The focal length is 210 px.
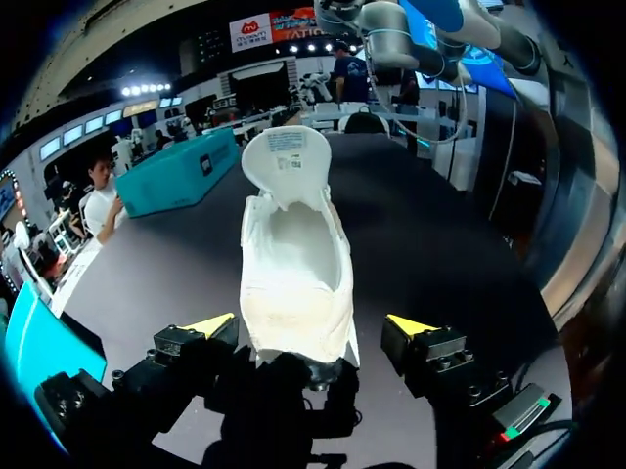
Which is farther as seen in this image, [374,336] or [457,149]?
[457,149]

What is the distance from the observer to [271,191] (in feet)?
0.656

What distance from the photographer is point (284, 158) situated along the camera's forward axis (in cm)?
17.4

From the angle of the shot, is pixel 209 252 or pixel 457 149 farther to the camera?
pixel 457 149

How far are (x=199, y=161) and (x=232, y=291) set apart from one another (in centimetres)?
39.1

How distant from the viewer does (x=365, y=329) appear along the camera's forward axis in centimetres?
19.0

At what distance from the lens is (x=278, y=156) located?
0.172 meters

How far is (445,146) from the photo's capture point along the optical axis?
60.46 inches

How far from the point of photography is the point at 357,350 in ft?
0.567

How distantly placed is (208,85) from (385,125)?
5951mm

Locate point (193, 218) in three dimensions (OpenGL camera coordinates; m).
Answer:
(-0.262, 0.047, -0.406)

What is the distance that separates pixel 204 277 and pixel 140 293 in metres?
0.131

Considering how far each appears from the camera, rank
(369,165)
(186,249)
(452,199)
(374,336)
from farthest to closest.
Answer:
1. (369,165)
2. (452,199)
3. (186,249)
4. (374,336)

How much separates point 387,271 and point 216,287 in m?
0.223

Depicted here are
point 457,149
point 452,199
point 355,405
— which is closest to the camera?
point 355,405

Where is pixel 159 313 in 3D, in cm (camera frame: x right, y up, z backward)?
(-20.7, -10.1, -21.5)

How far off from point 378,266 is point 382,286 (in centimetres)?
3.4

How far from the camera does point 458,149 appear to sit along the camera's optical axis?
1416mm

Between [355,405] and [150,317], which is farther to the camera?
[150,317]

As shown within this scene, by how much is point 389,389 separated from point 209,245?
32.7 centimetres

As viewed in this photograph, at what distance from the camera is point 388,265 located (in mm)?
253

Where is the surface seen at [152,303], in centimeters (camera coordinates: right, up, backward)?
(-23.3, -9.4, -22.8)

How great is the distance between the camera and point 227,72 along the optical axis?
165.39 inches
